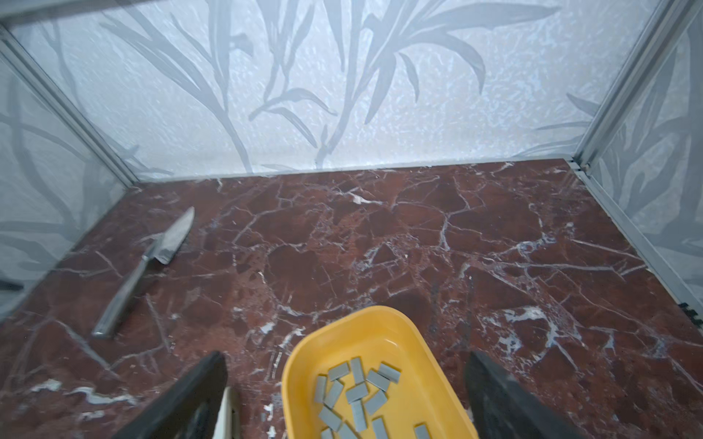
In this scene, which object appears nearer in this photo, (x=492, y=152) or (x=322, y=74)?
(x=322, y=74)

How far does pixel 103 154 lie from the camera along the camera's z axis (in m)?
0.687

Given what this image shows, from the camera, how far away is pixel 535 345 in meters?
0.318

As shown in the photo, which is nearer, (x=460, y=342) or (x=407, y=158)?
(x=460, y=342)

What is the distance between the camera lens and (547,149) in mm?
555

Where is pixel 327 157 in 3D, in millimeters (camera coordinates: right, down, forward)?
(-39, -155, 645)

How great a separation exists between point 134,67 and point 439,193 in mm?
707

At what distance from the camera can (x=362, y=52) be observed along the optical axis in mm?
479

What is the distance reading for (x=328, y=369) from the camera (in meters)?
0.332

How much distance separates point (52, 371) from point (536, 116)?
0.979m

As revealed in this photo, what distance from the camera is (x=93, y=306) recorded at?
46.3 centimetres

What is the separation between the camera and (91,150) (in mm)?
674

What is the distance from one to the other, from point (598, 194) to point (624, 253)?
133 mm

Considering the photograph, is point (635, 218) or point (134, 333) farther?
point (635, 218)

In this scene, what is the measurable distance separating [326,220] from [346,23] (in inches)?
13.57

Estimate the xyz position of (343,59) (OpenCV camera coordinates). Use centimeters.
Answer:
(0.2, -30.1, 49.0)

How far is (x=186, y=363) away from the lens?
37.0 centimetres
